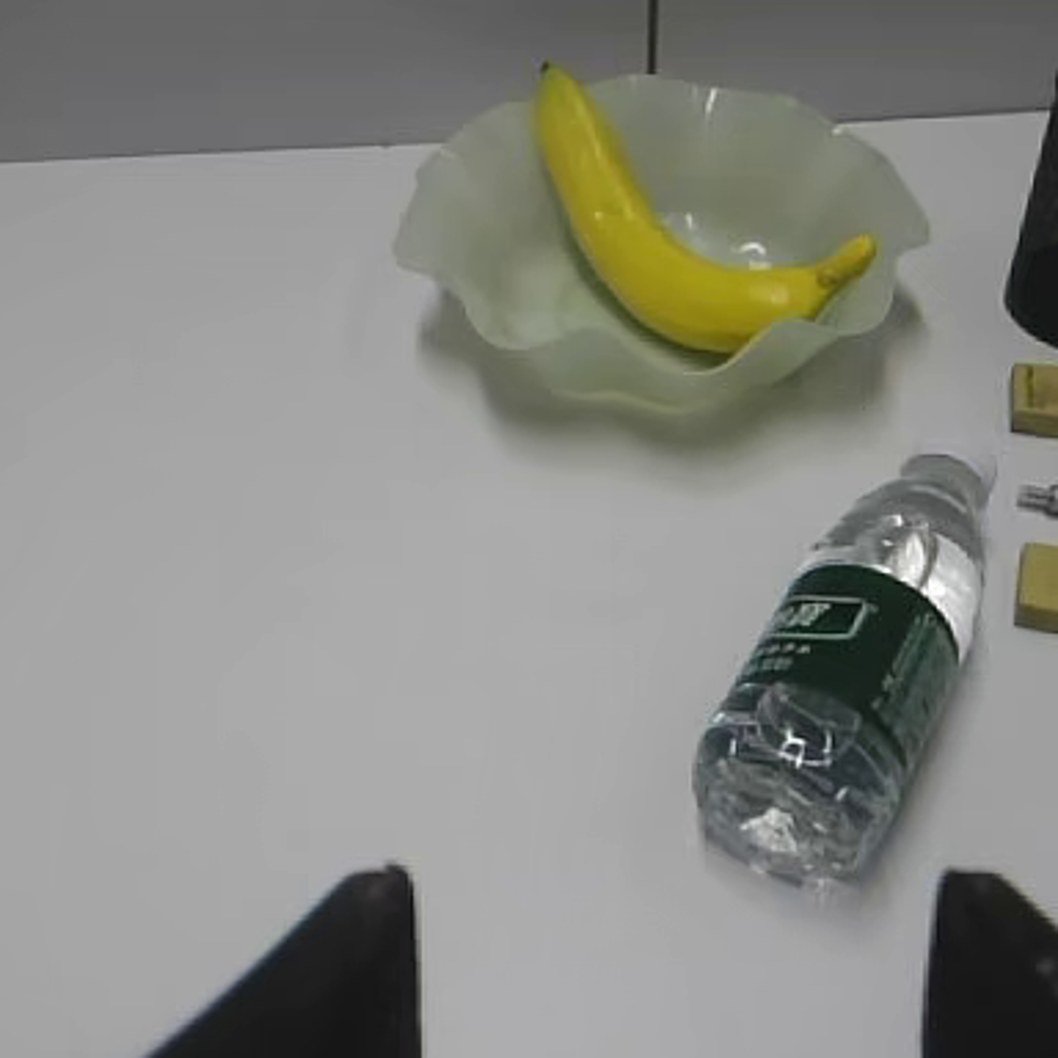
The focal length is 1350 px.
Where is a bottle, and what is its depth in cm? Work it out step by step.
Pixel: (808, 756)
Endpoints: (776, 613), (946, 698)
Apparent span = √((946 − 776)² + (698 − 613)²) = 190 px
True span ≈ 5.7 cm
Depth = focal length × true span / apparent span = 1350 × 5.7 / 190 = 40.5 cm
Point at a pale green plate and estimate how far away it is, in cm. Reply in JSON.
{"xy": [753, 177], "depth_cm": 62.3}
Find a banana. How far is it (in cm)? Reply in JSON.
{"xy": [698, 301], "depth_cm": 55.1}
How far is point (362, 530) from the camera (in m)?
0.500
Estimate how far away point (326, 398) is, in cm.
55.2
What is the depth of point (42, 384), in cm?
55.4
